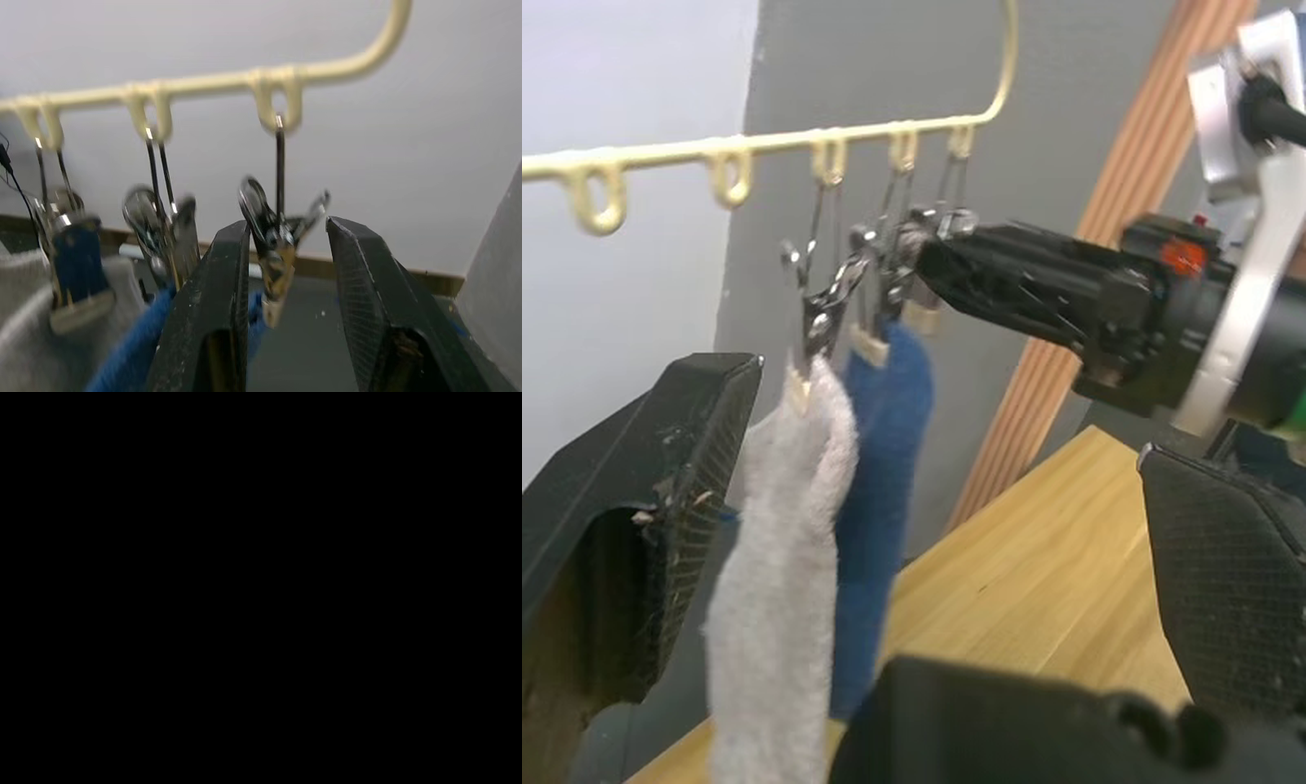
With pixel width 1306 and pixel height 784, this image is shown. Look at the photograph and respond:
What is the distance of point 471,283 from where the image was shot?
34.89 inches

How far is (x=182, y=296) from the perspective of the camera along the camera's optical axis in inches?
2.66

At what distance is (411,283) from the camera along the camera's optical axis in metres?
0.068

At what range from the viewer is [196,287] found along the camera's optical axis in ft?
0.226

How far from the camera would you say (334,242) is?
99mm

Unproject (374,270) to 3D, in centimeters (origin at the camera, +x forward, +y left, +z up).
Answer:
(7.1, -2.5, -1.7)

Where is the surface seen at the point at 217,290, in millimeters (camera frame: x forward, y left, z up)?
(67, 9, -20)

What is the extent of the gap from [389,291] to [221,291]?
0.114 feet

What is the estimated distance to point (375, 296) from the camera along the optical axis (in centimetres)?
6.6

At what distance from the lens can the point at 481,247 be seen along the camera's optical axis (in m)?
0.846

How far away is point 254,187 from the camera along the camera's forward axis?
130 millimetres

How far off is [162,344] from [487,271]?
99.7 centimetres

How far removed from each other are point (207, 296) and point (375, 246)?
41mm

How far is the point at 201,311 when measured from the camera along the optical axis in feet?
0.206

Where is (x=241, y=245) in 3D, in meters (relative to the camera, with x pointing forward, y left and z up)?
(0.083, 0.005, -0.013)
